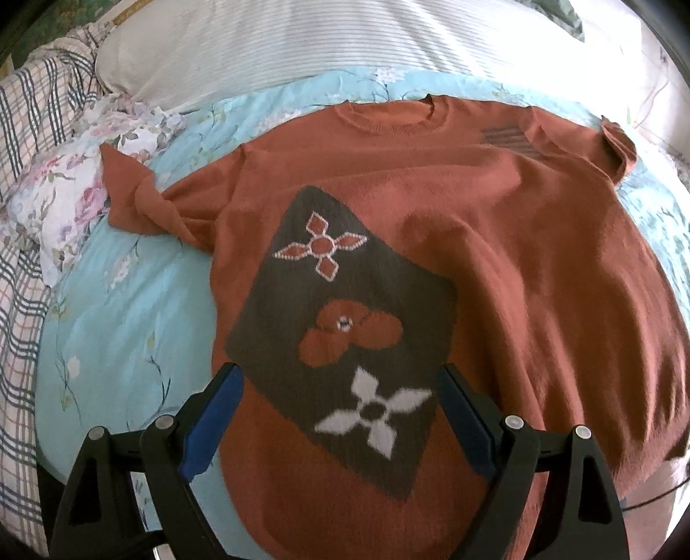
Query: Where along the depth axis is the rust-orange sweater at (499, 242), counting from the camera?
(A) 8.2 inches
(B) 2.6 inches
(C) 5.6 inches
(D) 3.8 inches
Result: A
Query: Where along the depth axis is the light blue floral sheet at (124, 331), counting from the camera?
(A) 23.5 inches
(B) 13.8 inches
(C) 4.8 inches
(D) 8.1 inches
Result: D
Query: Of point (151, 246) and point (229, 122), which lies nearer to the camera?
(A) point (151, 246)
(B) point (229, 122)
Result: A
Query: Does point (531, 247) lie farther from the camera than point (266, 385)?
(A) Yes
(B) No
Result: A
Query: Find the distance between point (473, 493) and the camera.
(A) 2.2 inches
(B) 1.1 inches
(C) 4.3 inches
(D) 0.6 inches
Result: C
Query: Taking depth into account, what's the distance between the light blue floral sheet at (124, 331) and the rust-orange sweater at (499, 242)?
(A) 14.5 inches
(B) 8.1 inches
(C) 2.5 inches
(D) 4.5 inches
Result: A
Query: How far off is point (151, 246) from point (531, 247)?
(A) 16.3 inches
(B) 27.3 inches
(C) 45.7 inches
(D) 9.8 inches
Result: A
